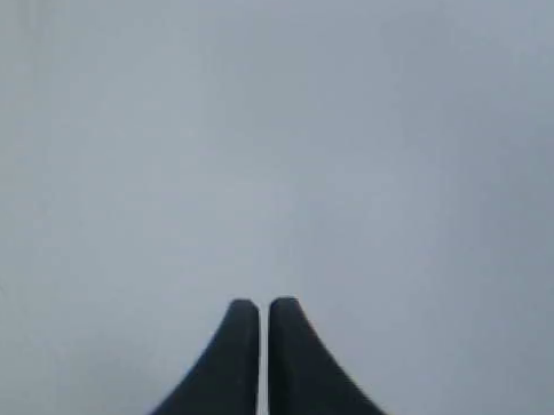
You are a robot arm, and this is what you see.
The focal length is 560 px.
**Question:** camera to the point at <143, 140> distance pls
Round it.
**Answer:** 34cm

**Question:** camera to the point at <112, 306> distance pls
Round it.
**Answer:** 34cm

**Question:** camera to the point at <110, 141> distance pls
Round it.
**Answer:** 35cm

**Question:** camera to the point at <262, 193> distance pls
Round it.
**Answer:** 34cm

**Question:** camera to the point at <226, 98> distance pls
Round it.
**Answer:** 34cm

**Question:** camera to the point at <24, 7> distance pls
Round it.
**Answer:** 36cm

